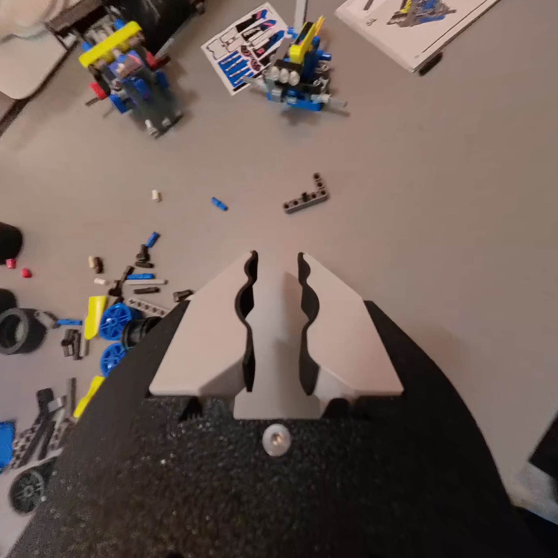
> Is the yellow panel at (93, 317) less than 9 cm out from the lens? Return JSON.
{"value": false}
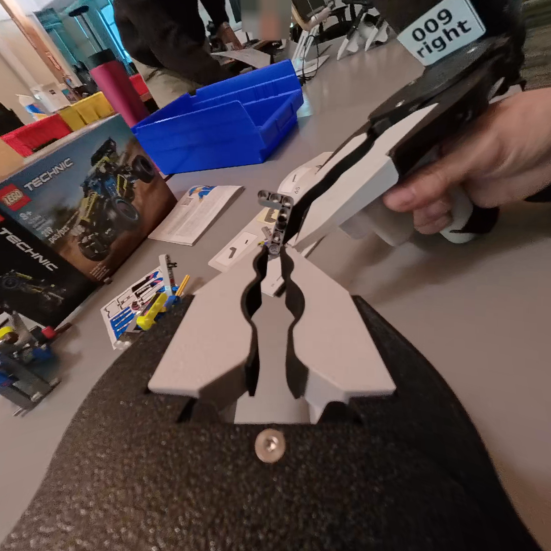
> Is the surface at (383, 219) less than 30 cm out from the lens? Return JSON.
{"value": true}
